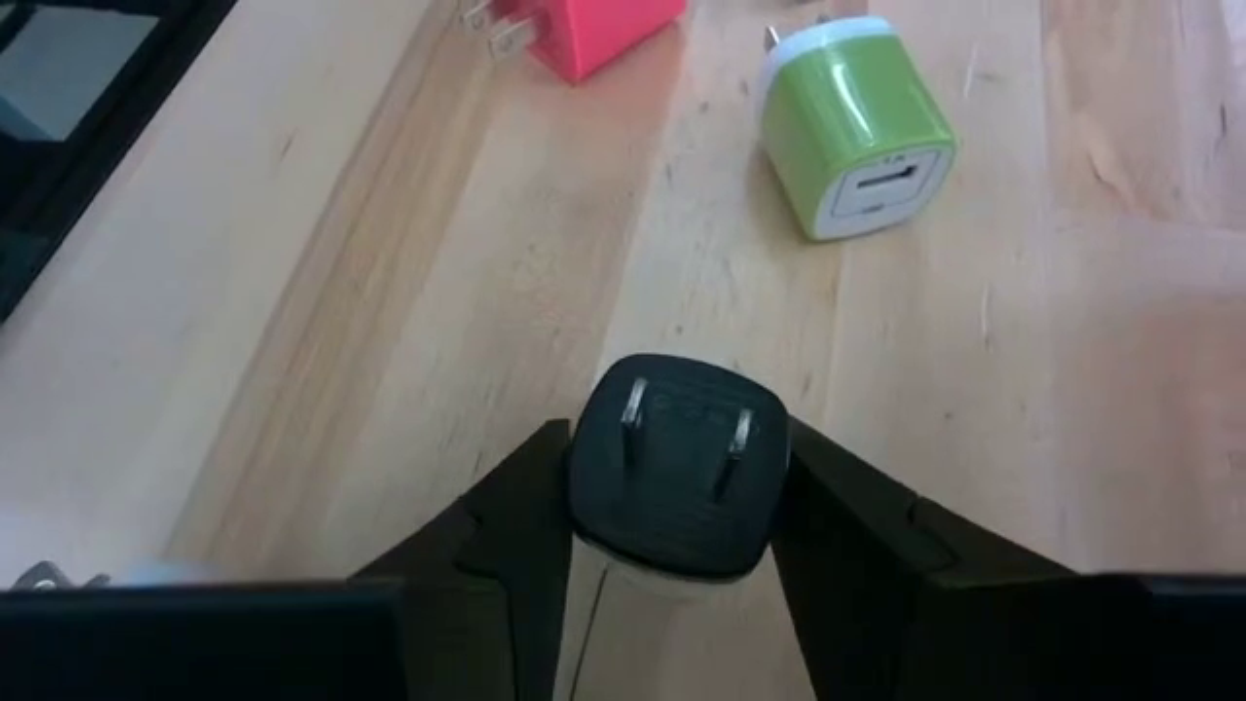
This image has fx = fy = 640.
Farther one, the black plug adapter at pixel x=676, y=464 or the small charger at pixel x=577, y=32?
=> the small charger
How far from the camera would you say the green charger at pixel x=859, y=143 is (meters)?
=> 0.120 m
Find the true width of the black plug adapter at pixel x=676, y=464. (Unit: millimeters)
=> 29 mm
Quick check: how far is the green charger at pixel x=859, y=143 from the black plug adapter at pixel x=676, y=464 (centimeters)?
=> 7.5 cm
